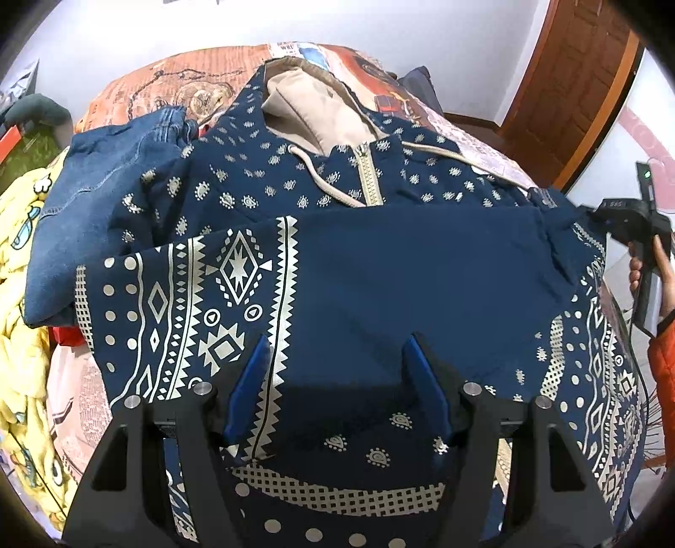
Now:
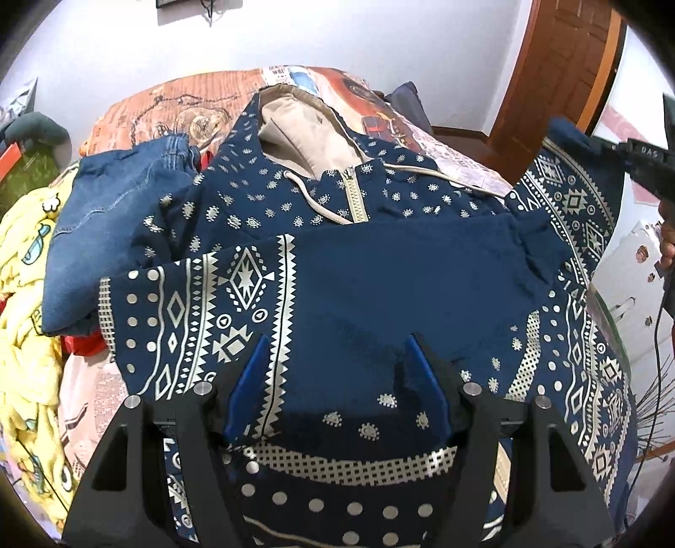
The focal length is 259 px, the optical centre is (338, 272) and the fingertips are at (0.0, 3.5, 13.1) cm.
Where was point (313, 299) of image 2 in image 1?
[315, 291]
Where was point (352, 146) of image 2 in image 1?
[365, 123]
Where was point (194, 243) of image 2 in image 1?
[180, 225]
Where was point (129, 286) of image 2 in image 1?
[105, 276]
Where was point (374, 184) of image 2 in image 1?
[391, 163]
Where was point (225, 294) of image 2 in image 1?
[214, 285]
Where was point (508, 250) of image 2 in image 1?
[533, 246]
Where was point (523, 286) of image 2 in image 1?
[549, 287]
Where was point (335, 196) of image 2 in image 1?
[346, 175]
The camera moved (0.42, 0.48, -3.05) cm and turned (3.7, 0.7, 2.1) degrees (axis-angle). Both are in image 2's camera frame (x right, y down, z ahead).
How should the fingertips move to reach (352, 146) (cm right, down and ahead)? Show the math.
Match in image 1: (365, 123)
Lens distortion: too large to triangulate
Depth by eye ≈ 28.9 cm
Right of the camera ≈ 1.7 cm
Down from the camera ≈ -15.3 cm
Offset = (right, down, depth) - fingertips = (1.7, -15.3, 28.9) - (0.0, 3.5, 13.1) = (1.7, -18.8, 15.8) cm
Would the fingertips close on that exact spot? no
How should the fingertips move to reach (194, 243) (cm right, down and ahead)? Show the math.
Match in image 1: (180, 225)
Lens distortion: too large to triangulate
Depth by eye ≈ 17.8 cm
Right of the camera ≈ -11.2 cm
Down from the camera ≈ -2.2 cm
Offset = (right, down, depth) - fingertips = (-11.2, -2.2, 17.8) - (0.0, 3.5, 13.1) = (-11.2, -5.7, 4.7) cm
Would the fingertips close on that exact spot? no
